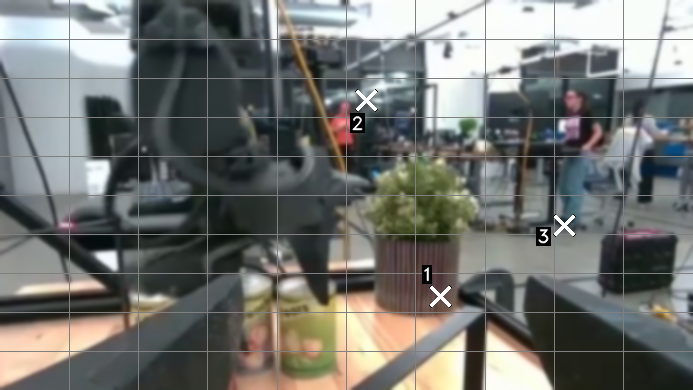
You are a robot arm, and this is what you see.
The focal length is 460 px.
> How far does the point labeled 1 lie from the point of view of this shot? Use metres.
It's roughly 0.68 m from the lens.
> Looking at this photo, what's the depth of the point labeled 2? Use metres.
Roughly 5.04 m.
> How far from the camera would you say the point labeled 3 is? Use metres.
Depth: 4.37 m.
